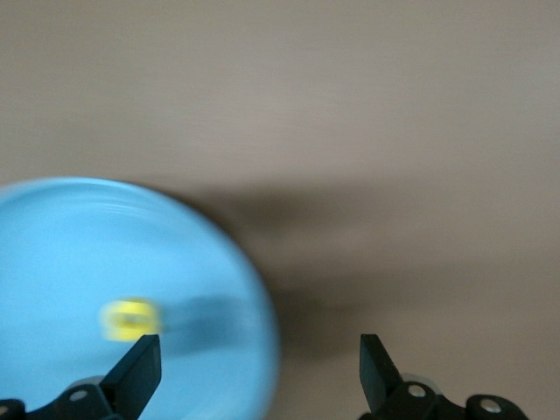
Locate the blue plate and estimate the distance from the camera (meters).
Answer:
(52, 253), 0.197 meters

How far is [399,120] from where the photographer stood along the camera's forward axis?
0.656 ft

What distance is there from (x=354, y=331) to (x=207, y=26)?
20.3cm

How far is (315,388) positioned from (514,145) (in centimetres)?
19.9

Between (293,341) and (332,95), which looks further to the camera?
(293,341)

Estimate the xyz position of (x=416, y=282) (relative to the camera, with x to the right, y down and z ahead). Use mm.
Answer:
(85, 44, 216)

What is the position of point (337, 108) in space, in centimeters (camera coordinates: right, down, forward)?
(3.2, -6.1, 19.7)

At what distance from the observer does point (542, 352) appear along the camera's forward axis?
0.747 feet

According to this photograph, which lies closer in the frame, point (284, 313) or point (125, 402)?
point (125, 402)

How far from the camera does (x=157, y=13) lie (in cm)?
18.5

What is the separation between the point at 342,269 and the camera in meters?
0.212

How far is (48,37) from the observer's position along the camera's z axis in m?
0.185

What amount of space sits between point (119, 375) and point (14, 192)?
120 millimetres

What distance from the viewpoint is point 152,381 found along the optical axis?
142mm

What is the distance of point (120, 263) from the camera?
7.83 inches

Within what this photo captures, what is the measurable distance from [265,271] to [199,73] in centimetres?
12.2

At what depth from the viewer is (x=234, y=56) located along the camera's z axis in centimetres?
19.1
